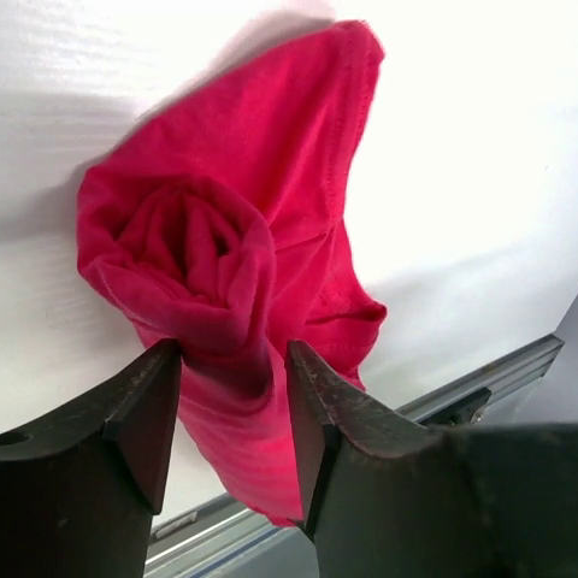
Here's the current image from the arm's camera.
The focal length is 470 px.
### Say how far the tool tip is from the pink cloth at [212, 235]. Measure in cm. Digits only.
3.8

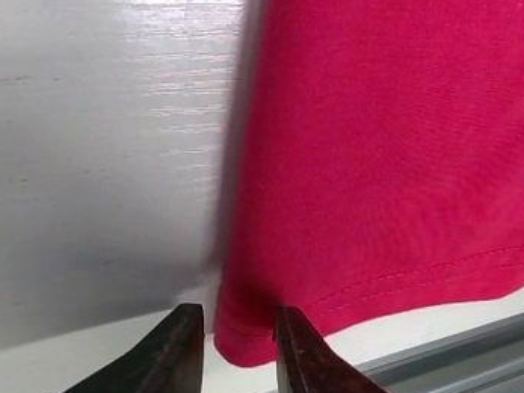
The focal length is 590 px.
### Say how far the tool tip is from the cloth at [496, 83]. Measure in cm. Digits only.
8.5

